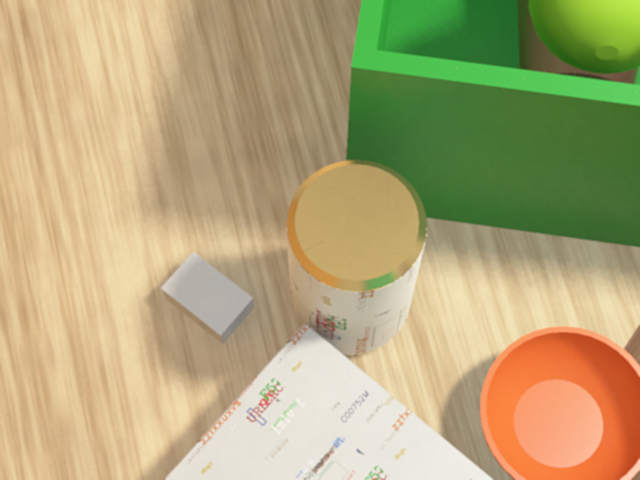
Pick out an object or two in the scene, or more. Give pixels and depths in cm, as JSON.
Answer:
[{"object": "can", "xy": [354, 253], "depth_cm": 59.6}]

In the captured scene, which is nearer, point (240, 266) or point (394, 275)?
point (394, 275)

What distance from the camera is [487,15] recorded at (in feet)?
2.538

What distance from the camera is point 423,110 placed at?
605 millimetres

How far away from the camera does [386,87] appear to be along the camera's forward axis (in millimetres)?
588

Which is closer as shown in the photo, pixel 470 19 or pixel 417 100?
pixel 417 100

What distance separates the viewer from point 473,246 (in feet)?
2.385

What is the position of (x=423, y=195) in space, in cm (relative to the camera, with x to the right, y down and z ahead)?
(5.6, -2.4, 70.2)

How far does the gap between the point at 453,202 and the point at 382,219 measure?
0.113 metres

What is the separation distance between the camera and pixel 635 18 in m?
0.613

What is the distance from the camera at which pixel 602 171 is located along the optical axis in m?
0.639

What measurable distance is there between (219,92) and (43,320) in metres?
0.168

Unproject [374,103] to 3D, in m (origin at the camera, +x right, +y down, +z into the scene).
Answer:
(0.026, -0.064, 0.606)

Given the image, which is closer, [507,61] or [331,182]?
[331,182]

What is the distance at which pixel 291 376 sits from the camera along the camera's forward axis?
0.649 meters

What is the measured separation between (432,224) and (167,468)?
0.658 ft

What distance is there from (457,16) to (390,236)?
0.225m

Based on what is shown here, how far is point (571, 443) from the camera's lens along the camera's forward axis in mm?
684
